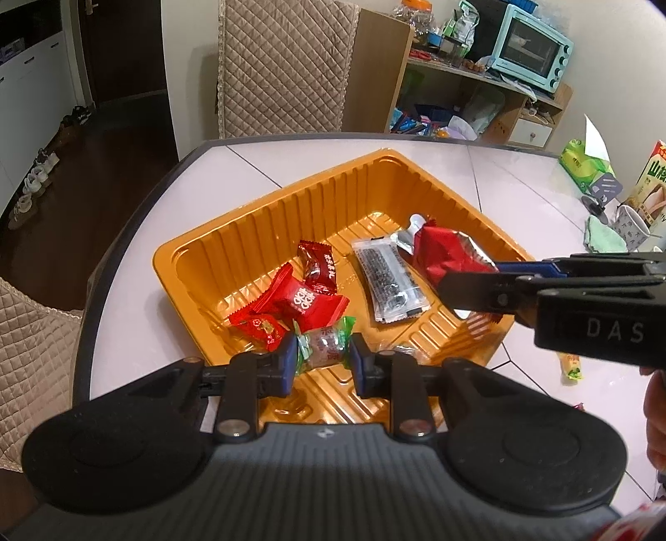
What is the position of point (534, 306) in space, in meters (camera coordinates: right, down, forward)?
(0.080, 0.017, 0.099)

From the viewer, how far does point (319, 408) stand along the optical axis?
0.698 ft

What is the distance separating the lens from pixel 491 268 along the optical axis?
143mm

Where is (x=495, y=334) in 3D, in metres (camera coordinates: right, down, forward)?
(0.122, 0.051, 0.194)

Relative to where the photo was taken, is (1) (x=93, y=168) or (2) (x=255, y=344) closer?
(2) (x=255, y=344)

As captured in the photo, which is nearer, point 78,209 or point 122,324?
point 122,324

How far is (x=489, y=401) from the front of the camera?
0.064 meters

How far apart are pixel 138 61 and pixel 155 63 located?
0.530 feet

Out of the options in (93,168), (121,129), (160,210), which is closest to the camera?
(160,210)

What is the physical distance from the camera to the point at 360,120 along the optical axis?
1.093 m

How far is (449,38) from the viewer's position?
743mm

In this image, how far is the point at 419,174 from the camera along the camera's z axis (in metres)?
0.306

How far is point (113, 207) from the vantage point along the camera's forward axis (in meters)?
1.272

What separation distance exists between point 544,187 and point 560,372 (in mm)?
397

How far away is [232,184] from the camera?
0.360 m

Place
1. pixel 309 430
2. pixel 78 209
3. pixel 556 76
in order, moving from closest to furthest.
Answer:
pixel 309 430
pixel 556 76
pixel 78 209

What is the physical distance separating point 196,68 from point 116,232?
79.2cm

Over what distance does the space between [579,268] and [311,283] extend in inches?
8.15

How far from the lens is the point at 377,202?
0.345 m

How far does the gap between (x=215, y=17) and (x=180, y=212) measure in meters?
0.963

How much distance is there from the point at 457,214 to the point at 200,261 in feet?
0.798

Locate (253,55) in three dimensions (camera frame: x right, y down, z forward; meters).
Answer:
(-0.221, -0.636, 0.775)

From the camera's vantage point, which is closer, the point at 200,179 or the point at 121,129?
the point at 200,179
